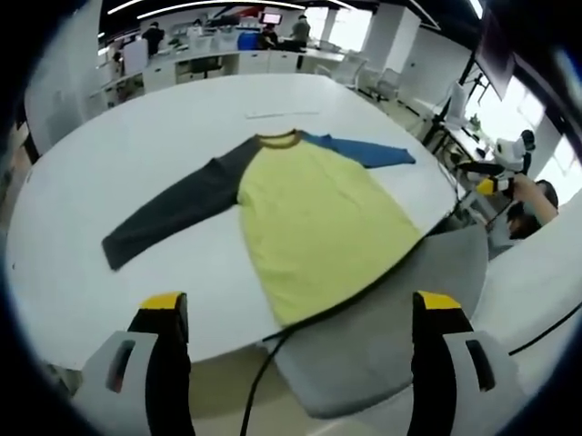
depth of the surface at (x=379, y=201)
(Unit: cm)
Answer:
about 44 cm
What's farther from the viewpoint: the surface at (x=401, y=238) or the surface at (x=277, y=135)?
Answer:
the surface at (x=277, y=135)
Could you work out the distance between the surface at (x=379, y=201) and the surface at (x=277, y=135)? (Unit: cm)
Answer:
about 33 cm
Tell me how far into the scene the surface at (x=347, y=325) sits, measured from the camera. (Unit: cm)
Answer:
about 27 cm
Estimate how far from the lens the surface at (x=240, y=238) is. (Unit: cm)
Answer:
about 32 cm
